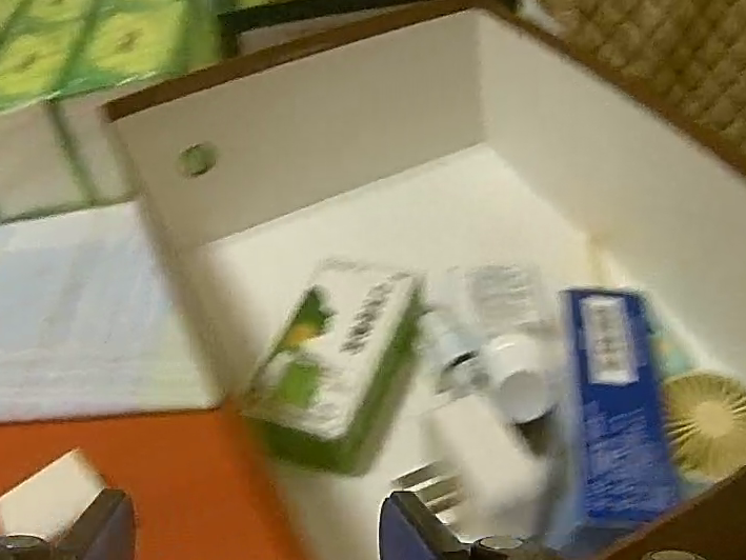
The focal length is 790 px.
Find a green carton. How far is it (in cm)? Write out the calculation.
Location: (334, 361)
Edges: (280, 332), (405, 395)
Apparent span = √((405 − 280)² + (395 − 332)²) = 140 px
Actual span ≈ 6.9 cm
Distance from the camera = focal length × actual span / apparent span = 790 × 6.9 / 140 = 38.9 cm
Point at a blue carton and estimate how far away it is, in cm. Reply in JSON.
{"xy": [618, 414], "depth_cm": 27.3}
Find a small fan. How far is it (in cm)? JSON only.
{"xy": [712, 424], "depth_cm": 29.2}
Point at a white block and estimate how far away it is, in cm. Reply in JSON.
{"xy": [49, 487], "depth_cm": 35.5}
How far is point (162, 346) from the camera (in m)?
0.442
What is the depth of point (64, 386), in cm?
43.1
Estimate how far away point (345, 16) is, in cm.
47.1
